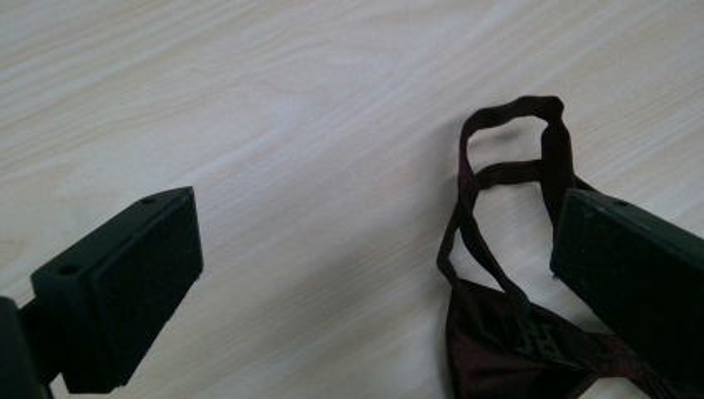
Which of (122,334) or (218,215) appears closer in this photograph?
(122,334)

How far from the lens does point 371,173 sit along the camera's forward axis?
0.520ft

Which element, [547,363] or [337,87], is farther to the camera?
[337,87]

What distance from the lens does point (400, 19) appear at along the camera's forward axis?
174 mm

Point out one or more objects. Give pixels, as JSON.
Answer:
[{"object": "bow tie", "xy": [532, 341]}]

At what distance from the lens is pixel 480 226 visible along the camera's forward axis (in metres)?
0.155

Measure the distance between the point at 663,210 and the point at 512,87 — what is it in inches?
3.37

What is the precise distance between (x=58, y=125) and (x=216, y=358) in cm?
12.4

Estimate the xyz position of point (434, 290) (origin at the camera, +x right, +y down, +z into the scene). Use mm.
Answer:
(34, 37, 149)

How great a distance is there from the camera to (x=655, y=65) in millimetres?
172

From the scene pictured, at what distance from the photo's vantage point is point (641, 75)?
0.171 meters

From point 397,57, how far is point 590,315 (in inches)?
5.52

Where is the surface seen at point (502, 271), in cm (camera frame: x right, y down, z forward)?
(5.9, 2.8, 14.0)

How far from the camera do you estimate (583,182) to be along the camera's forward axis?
0.519 feet

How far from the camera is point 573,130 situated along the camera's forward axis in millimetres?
165

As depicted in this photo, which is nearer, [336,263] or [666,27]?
[336,263]

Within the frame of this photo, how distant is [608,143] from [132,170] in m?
0.214

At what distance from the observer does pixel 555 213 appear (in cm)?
15.4
